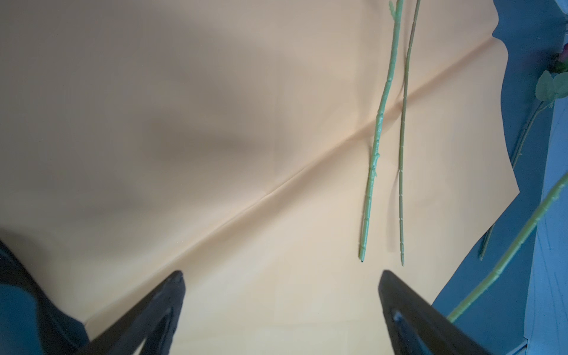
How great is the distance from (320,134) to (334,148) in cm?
1.9

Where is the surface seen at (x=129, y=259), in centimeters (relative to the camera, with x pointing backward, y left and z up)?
(-12.5, 9.6, -5.2)

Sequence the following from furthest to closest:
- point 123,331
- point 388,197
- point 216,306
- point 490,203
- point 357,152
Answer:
1. point 490,203
2. point 388,197
3. point 357,152
4. point 216,306
5. point 123,331

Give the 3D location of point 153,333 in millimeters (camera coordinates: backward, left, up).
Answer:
(-79, 51, -60)

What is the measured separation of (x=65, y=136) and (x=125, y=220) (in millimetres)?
53

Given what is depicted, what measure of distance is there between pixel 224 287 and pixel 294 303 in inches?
2.72

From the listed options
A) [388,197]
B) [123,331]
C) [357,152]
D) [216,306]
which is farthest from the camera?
[388,197]

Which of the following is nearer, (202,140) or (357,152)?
(202,140)

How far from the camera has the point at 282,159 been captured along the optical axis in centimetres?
16.3

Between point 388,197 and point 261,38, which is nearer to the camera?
point 261,38

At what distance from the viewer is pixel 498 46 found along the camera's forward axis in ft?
1.000

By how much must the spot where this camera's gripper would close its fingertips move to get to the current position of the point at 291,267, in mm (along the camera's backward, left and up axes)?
(-82, -9, -29)

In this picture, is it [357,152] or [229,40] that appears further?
[357,152]

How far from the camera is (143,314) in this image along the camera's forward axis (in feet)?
0.225

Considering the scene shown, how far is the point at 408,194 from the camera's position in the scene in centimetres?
23.9

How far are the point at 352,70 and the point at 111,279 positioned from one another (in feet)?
0.769

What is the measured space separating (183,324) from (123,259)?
0.203ft

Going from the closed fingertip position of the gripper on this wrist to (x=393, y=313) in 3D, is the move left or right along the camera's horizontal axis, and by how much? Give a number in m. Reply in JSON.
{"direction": "right", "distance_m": 0.048}

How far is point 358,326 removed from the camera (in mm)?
224

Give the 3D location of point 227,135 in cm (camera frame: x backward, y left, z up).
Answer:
(-14.3, 3.9, 2.4)

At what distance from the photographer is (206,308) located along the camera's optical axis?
14.9 cm

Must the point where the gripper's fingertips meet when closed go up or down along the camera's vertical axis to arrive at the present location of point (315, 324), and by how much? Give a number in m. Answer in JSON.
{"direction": "down", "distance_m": 0.090}

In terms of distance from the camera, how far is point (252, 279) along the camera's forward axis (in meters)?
0.162

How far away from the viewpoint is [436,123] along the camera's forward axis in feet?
0.817

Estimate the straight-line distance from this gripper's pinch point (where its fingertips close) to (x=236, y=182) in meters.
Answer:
0.078

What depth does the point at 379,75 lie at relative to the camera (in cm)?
20.0

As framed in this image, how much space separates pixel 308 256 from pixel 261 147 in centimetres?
10.3
